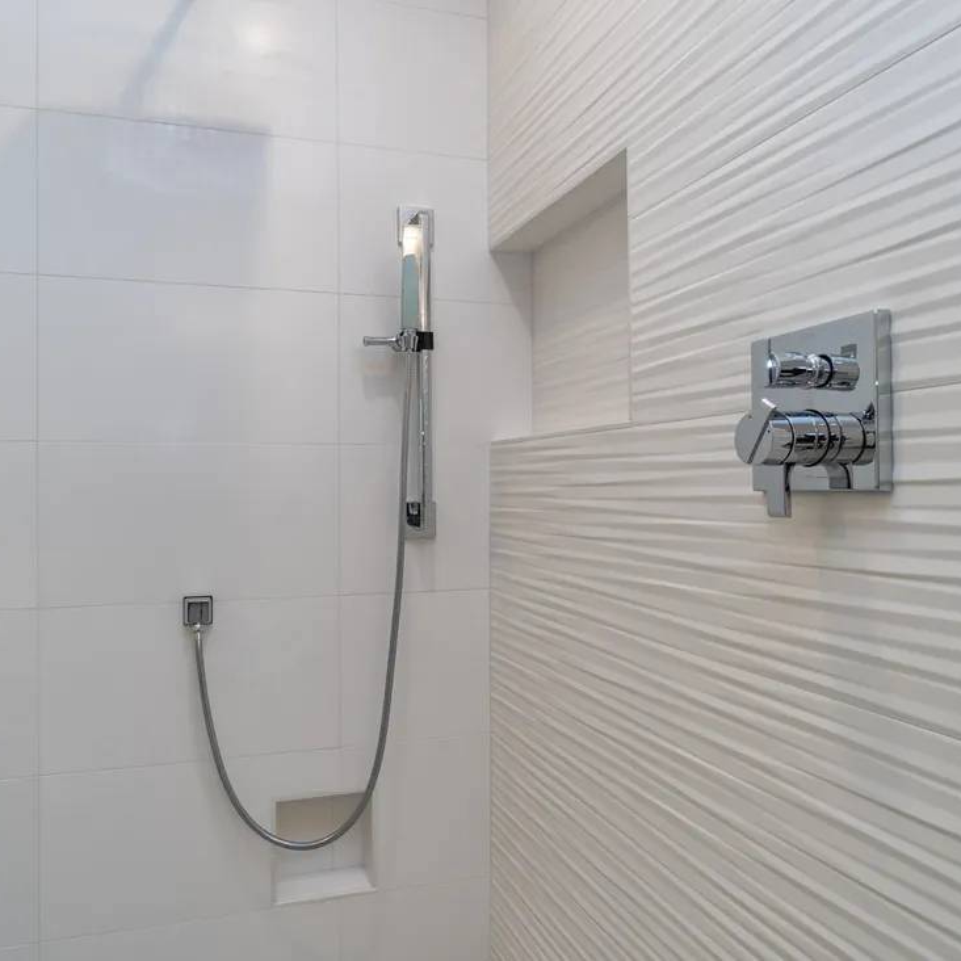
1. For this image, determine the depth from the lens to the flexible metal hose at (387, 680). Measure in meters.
1.72
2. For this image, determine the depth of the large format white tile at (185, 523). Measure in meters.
1.68
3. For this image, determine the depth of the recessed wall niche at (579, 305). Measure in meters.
1.70
